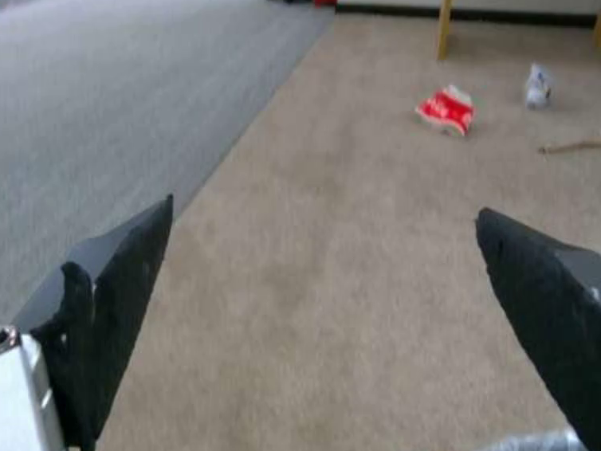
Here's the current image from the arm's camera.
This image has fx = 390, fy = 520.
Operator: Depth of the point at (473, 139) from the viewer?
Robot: 42.2 in
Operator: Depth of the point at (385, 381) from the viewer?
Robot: 21.9 in
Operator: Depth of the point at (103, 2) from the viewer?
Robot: 103.6 in
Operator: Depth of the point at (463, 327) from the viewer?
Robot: 24.5 in
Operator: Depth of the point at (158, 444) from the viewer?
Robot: 19.6 in
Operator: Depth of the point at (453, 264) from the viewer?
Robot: 28.5 in
